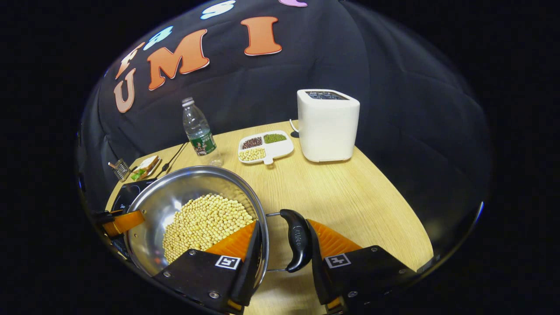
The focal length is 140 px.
Is the gap between the camera and pixel (x=195, y=165) smaller than 80 centimeters?
yes
Can you tell if pixel (x=191, y=153) is closer to the camera than pixel (x=258, y=169)?
no
Work out how much farther pixel (x=350, y=64) lies from the camera than pixel (x=246, y=201) does. Use cm.
around 28.3 centimeters
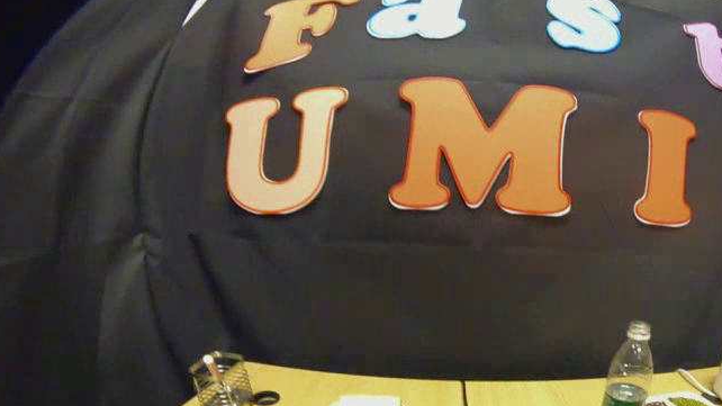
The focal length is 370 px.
Is the gap between the camera and pixel (x=379, y=57) smaller than 200 centimeters?
yes
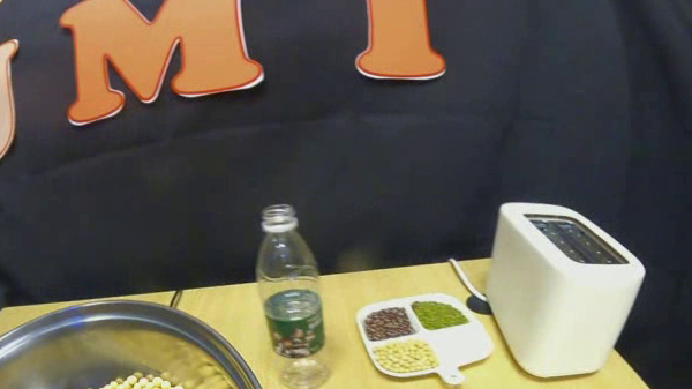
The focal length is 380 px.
Is the gap between the camera and pixel (x=157, y=277) smaller than 100 centimeters?
yes
